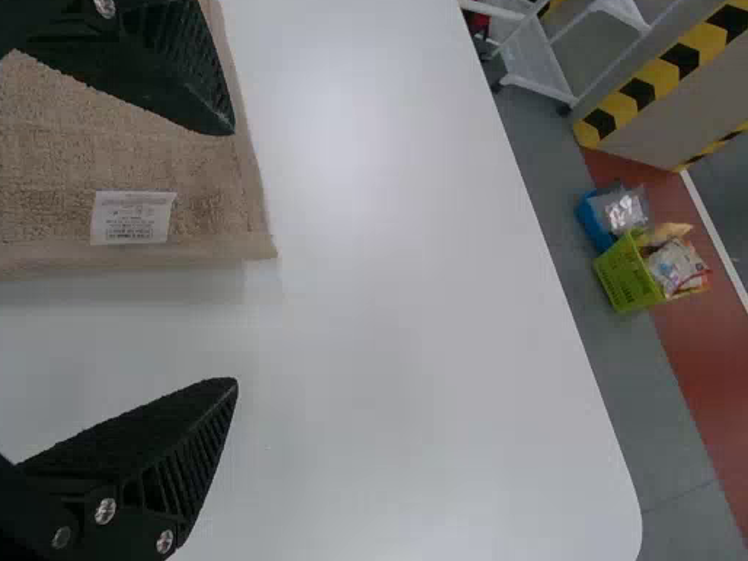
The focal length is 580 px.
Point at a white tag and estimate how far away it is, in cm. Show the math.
Location: (127, 217)
Endpoints: (133, 191), (133, 242)
Size in the image = 242 - 191 = 51 px
True size ≈ 2.1 cm
Depth = focal length · true size / size in the image = 580 · 2.1 / 51 = 23.9 cm
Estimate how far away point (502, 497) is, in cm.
27.9
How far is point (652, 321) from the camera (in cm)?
205.2
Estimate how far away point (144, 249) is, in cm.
22.5
